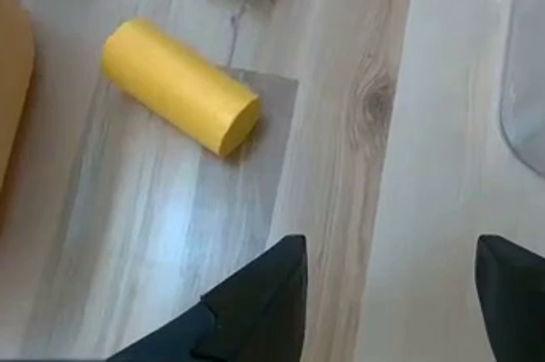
Query: Please state the horizontal and vertical adjustment that aligns the gripper's axis with the yellow cylinder. Use millimeters. A rough figure will do. Spell it out.
Result: left: seventy-four millimetres / up: eighteen millimetres
Query: Need depth of the yellow cylinder from the camera. Use millimeters. A rough figure will do. Spell it out.
Result: two hundred six millimetres
